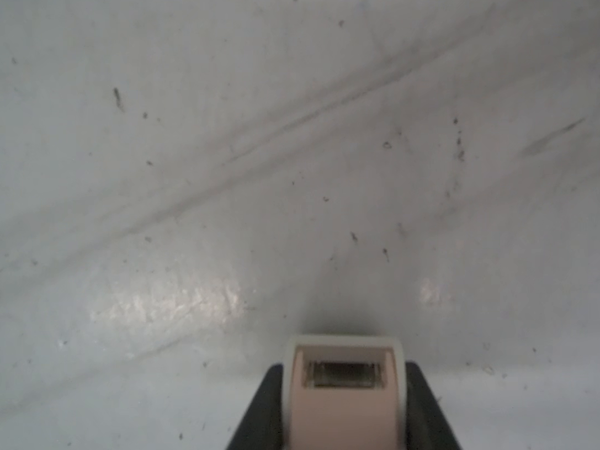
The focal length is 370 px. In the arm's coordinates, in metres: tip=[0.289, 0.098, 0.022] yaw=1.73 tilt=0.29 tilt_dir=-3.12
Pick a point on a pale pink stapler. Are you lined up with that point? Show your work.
Pale pink stapler: at (346, 421)
Where the gripper would land: (345, 385)
Error right in the image: about -0.001 m
Error up in the image: about 0.005 m, after correcting for the viewing angle (in raw pixels, the point is below the landing spot)
Image right, in the arm's axes = (cos(yaw), sin(yaw)) = (cos(1.73), sin(1.73)) = (-0.159, 0.987)
Image up, in the arm's axes = (-sin(yaw), cos(yaw)) = (-0.987, -0.159)
Move = error right * image right + error up * image up = -0.001 * (-0.159, 0.987) + 0.005 * (-0.987, -0.159) = (-0.005, -0.002) m
New position = tip + move = (0.289, 0.098) + (-0.005, -0.002) = (0.284, 0.096) m
Distance to move = sqrt((-0.005)^2 + (-0.002)^2) = 0.005 m
Lined up (within 0.02 m)? 0.005 < 0.02, so yes
